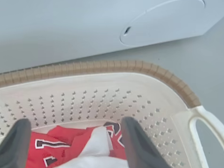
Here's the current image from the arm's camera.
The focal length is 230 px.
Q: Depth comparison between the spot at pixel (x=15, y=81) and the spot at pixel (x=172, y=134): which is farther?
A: spot at pixel (x=172, y=134)
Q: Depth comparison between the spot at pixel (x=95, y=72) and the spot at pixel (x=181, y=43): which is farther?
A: spot at pixel (x=181, y=43)
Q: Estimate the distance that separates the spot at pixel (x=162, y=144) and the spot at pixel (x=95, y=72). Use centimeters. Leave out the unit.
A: 12.0
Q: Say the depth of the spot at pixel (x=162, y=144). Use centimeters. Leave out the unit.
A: 27.9
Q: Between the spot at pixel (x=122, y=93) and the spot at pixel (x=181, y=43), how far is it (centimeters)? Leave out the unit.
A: 23.3
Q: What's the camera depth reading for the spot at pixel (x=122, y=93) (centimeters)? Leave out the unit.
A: 27.3
